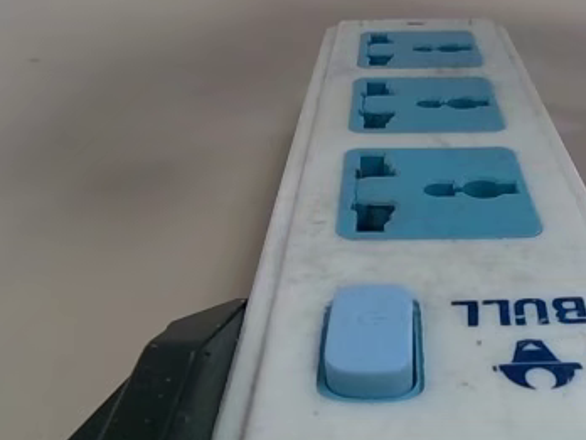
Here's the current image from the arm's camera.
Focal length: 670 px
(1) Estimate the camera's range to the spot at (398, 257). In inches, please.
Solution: 4.0
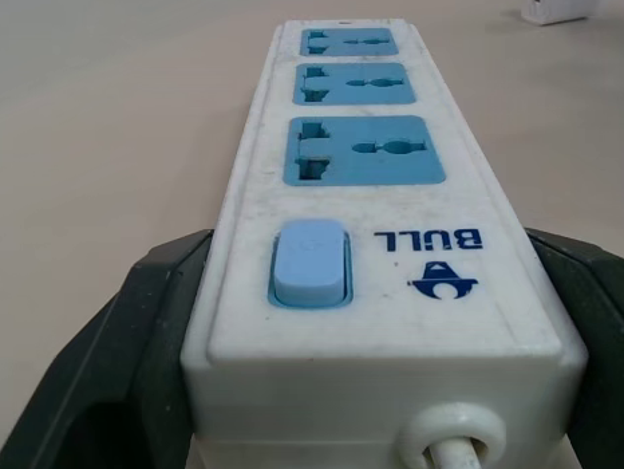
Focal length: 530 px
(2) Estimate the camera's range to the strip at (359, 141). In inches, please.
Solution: 4.8
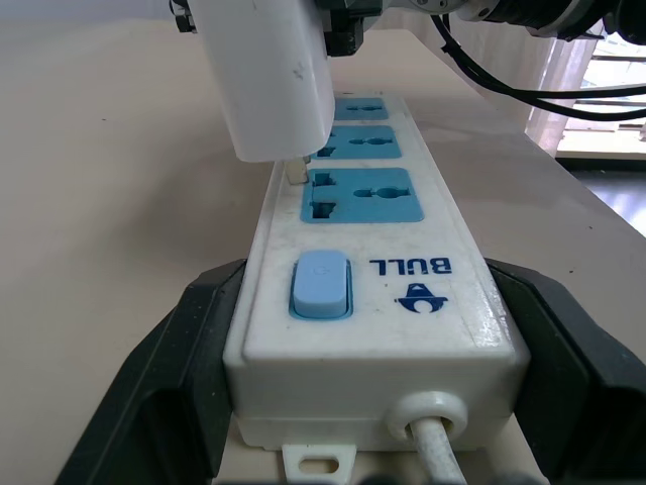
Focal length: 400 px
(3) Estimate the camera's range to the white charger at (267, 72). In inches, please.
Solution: 3.1
